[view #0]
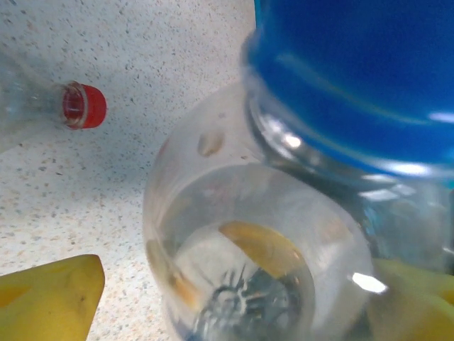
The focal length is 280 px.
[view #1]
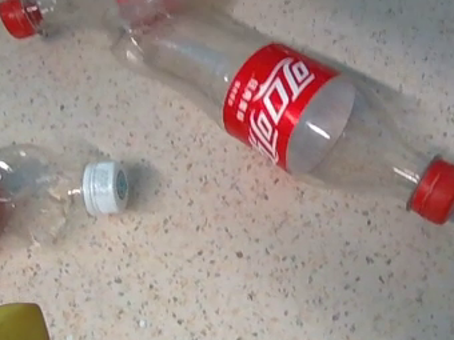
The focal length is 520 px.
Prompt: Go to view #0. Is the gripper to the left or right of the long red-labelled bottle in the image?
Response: right

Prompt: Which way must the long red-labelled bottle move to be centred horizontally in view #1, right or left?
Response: left

